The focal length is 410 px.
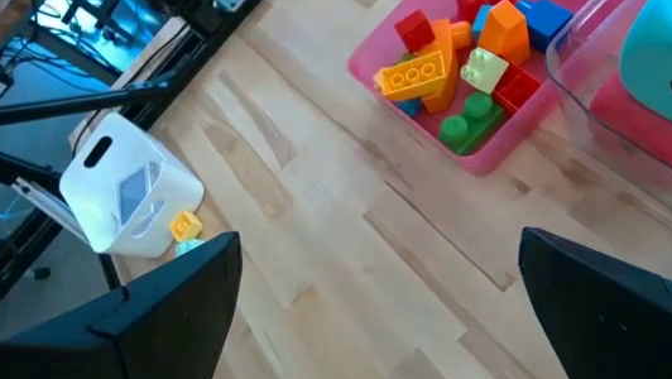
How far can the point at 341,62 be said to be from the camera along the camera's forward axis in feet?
1.758

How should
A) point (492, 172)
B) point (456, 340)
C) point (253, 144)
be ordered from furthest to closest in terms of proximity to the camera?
point (253, 144) → point (492, 172) → point (456, 340)

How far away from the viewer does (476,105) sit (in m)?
0.379

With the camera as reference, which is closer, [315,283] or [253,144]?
[315,283]

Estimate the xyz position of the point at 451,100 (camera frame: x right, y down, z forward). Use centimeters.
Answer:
(12.3, -9.5, 43.1)

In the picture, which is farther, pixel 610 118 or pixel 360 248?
pixel 360 248

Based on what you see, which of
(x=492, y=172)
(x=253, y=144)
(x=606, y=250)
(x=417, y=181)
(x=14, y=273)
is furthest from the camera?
(x=14, y=273)

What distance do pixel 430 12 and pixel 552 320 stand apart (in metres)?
0.424

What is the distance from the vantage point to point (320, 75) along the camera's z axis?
0.547m

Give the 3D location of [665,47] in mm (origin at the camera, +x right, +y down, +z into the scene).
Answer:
(177, -76, 211)

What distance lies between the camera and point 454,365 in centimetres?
35.1

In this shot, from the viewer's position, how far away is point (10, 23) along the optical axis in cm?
134.1

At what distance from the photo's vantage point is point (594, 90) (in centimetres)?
36.9

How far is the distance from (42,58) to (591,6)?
179.9 cm

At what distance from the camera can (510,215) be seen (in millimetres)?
369

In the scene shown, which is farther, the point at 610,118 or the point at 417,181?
the point at 417,181

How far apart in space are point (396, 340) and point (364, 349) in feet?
0.110

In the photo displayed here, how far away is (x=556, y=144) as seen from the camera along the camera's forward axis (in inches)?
14.54

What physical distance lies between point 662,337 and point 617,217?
1.034 ft

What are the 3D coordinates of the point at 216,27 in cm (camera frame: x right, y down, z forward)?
(-19.1, -26.1, 66.3)

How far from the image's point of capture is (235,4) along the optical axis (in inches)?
25.91

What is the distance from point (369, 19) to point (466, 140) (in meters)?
0.247

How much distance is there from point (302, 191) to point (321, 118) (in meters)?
0.098
